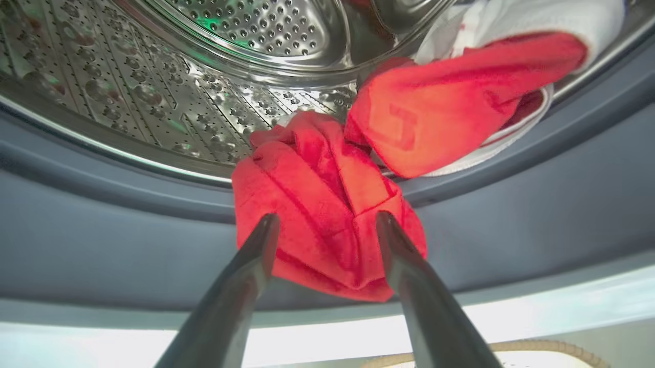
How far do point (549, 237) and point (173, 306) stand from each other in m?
0.18

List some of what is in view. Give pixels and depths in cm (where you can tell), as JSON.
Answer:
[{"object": "grey ring", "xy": [102, 229]}, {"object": "drum", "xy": [231, 76]}, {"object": "clothes", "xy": [312, 179], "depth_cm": 13.8}]

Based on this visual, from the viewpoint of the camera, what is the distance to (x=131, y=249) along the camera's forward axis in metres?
0.14

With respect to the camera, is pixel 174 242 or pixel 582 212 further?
pixel 174 242

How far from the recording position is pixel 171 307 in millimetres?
125

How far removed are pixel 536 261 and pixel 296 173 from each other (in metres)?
0.12

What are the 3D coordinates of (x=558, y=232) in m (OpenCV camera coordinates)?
(0.096, 0.023, 0.101)

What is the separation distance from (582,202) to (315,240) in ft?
0.38

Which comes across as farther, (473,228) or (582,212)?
(473,228)

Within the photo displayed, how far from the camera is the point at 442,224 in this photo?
140mm

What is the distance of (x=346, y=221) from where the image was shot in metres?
0.13

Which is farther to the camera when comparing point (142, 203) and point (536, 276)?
point (142, 203)

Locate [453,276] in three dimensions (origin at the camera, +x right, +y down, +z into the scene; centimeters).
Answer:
(6.3, 4.9, 12.4)

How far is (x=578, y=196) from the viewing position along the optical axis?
9.8cm

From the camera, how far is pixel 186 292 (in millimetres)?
132

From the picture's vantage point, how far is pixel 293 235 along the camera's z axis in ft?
0.42

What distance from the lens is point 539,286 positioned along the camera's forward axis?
0.10 meters

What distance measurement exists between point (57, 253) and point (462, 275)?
0.20 meters
